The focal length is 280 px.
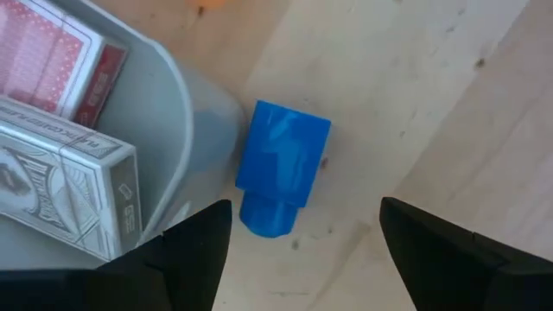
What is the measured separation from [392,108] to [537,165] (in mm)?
68

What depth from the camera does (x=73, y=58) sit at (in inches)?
5.13

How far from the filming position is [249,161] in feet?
0.37

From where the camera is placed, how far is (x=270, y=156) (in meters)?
0.11

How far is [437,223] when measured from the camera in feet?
0.26

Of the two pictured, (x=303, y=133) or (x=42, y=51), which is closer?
(x=303, y=133)

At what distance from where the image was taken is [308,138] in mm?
109

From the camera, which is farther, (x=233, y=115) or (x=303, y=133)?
(x=233, y=115)

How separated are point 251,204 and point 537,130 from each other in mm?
131

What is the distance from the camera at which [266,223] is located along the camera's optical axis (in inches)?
4.68

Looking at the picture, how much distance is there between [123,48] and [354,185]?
0.438ft

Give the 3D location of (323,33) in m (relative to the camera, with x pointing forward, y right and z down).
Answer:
(0.134, 0.022, -0.060)

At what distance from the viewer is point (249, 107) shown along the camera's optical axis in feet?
0.47

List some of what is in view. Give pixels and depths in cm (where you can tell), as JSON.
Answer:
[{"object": "blue brick", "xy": [283, 177], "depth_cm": 11.3}, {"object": "grey bin", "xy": [177, 130]}]

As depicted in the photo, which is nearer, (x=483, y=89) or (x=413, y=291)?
(x=413, y=291)

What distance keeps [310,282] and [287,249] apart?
21mm

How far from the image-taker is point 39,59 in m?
0.13

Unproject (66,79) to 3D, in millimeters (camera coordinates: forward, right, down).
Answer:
(133, -102, -38)
